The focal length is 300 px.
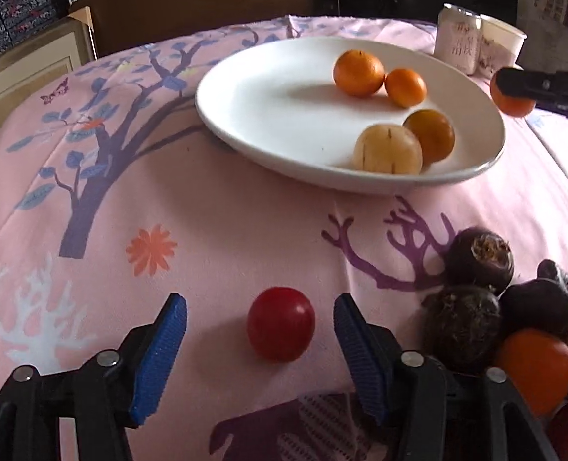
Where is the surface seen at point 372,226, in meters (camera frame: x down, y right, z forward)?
(-0.002, 0.051, 0.169)

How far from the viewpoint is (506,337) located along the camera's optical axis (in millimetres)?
103

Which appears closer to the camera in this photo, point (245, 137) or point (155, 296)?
point (155, 296)

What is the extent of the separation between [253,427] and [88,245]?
5.71 inches

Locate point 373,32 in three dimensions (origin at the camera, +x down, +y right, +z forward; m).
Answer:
(-0.320, 0.153, 0.405)

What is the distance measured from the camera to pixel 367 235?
6.48 inches

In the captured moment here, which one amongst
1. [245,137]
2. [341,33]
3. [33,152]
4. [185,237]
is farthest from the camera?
[341,33]

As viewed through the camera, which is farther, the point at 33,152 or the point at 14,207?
the point at 33,152

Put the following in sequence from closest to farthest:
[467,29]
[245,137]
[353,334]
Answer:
[353,334] < [245,137] < [467,29]

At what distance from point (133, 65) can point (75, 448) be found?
443 millimetres

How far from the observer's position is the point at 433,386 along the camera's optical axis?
0.215 feet

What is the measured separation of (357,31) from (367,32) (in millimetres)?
17

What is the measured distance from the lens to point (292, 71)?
0.281m

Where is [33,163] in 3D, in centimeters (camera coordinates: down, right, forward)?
(-6.6, -24.8, 22.3)

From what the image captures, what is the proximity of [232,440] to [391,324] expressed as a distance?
8.9 centimetres

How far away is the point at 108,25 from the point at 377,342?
115.9cm

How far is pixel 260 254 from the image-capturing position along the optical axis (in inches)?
6.26

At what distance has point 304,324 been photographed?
117 millimetres

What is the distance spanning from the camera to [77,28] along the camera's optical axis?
2.192 ft

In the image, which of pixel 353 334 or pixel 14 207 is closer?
pixel 353 334

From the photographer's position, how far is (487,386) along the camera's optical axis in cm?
6.3

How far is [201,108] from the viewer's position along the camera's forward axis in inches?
7.46

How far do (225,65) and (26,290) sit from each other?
0.248m
